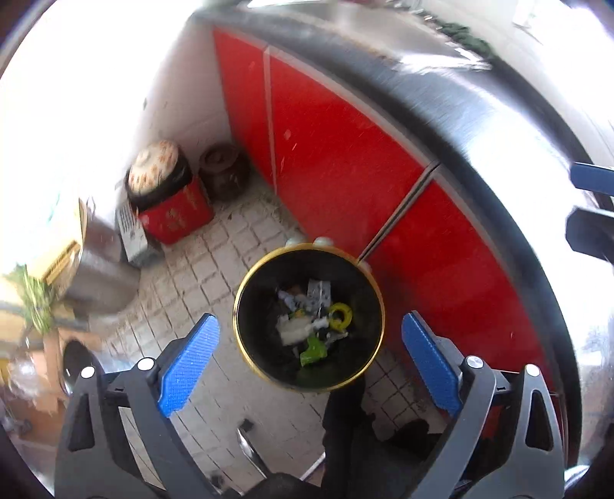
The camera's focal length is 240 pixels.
1. Depth of the point at (370, 154) from the viewer? In mm, please. A rough figure will do.
307
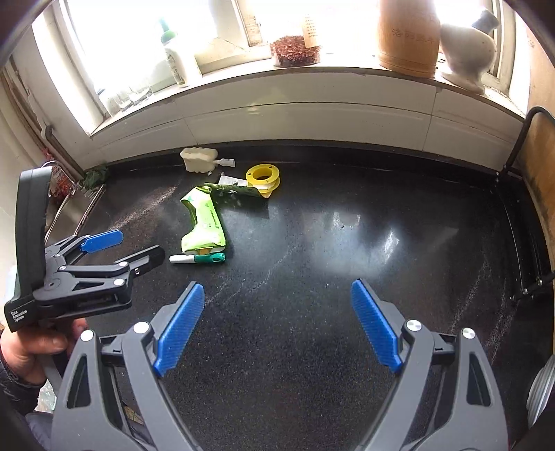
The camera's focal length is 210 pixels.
2. Depth of the point at (113, 230) from the viewer? In mm, please. A rough figure will do.
402
